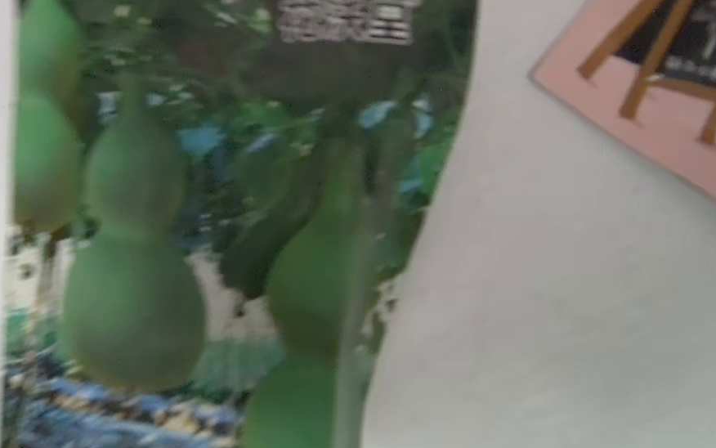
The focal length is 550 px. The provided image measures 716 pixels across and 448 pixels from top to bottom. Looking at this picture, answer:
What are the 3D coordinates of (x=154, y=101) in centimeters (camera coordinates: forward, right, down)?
(11.9, -4.7, -2.6)

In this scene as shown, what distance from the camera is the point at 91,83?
119 millimetres

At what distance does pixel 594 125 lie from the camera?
0.134 m

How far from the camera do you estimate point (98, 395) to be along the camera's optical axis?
4.93 inches

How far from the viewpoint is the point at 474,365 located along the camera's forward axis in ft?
0.445

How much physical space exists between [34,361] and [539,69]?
135 millimetres

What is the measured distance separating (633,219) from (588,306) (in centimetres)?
1.9

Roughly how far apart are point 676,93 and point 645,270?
0.113ft

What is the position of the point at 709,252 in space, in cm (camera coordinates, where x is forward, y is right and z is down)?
(13.7, 6.8, 0.5)

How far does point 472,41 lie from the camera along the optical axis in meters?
0.129

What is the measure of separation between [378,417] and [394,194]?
1.92 inches

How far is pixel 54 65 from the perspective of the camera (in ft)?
0.389

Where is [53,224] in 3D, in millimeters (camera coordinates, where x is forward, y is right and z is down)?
(122, -74, 0)

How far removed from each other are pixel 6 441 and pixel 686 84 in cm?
17.4

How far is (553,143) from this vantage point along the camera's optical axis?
13.4 centimetres

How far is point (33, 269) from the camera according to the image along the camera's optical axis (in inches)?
4.90

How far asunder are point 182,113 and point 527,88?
7.5 centimetres

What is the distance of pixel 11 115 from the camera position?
0.400ft
